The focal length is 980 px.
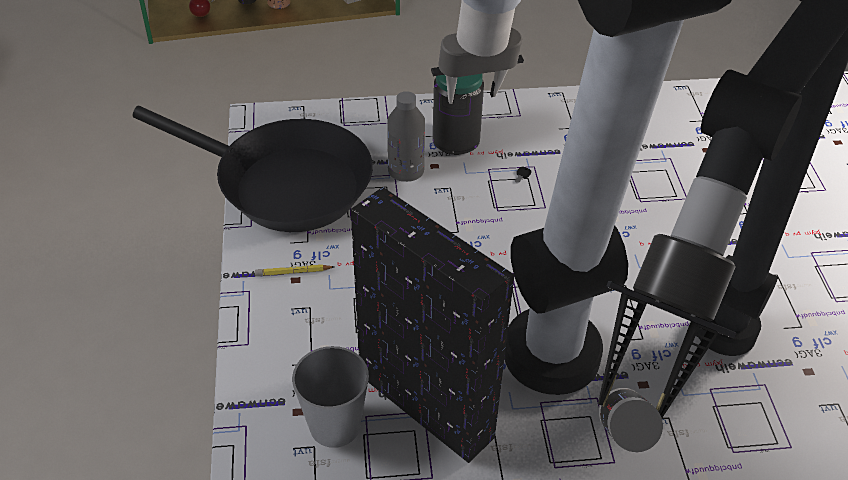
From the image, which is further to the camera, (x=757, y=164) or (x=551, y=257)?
(x=551, y=257)

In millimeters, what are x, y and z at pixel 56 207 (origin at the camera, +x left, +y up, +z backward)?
(1003, 89, -2684)

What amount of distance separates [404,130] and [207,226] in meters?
1.278

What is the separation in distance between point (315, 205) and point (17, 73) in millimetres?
1984

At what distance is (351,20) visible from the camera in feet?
10.924

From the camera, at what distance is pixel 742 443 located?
1.242m

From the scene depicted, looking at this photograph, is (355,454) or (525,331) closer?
(355,454)

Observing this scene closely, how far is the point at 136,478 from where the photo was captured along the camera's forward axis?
2.113m

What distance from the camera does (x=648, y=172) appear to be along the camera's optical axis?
1.595 m

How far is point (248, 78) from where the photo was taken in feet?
10.163

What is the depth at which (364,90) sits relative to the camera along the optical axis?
3.064 meters

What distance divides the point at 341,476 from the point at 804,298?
711 mm

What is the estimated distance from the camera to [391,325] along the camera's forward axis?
3.817 ft

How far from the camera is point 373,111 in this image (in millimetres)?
1694

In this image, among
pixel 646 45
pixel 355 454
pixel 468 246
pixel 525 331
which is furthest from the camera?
pixel 525 331

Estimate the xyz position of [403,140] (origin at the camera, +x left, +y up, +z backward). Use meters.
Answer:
(0.031, 0.153, -1.509)

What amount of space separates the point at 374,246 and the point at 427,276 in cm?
8.1
